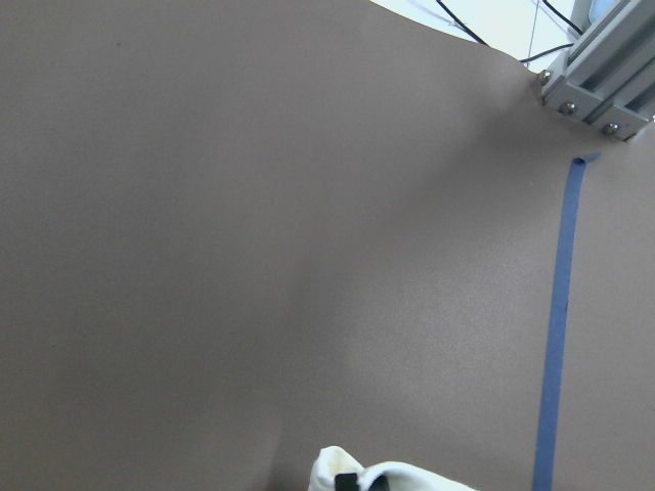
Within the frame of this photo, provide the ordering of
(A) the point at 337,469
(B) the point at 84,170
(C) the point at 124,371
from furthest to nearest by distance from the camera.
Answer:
(B) the point at 84,170 > (C) the point at 124,371 > (A) the point at 337,469

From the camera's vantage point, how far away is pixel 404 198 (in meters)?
0.263

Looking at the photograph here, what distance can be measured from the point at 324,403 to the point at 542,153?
20.9 centimetres

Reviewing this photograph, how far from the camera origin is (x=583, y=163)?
0.307m

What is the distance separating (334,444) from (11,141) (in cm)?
20.3

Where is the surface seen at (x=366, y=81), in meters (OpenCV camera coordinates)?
(0.024, -0.102, 0.291)

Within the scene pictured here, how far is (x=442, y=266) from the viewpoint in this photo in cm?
25.1

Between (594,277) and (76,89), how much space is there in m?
0.299

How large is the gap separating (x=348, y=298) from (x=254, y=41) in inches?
6.50

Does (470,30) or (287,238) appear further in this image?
(470,30)

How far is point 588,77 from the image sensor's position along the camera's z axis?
0.288 m

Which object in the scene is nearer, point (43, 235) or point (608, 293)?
point (43, 235)

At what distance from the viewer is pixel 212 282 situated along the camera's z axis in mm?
218

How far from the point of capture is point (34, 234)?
20.8 cm

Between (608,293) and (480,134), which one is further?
(480,134)

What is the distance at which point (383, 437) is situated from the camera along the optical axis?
0.686 ft

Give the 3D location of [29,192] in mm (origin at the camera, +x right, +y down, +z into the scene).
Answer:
(-135, -25, 215)

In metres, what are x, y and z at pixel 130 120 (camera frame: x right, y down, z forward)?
(-0.101, -0.065, 0.242)

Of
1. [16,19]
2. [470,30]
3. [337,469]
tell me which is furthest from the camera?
[470,30]

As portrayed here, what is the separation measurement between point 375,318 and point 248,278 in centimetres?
6.4

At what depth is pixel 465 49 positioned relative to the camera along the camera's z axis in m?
0.321

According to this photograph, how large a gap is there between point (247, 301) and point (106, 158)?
0.323 feet

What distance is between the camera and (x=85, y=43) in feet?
0.835
